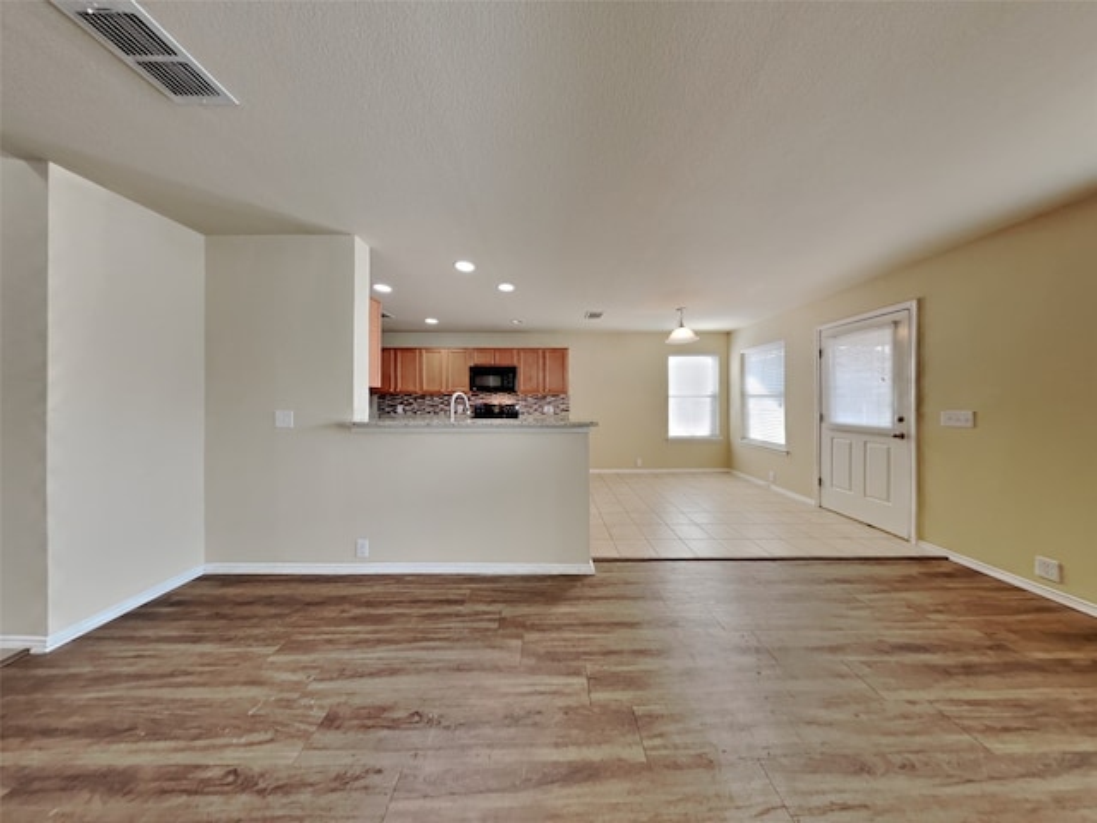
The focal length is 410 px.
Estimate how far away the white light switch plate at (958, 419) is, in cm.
303.7
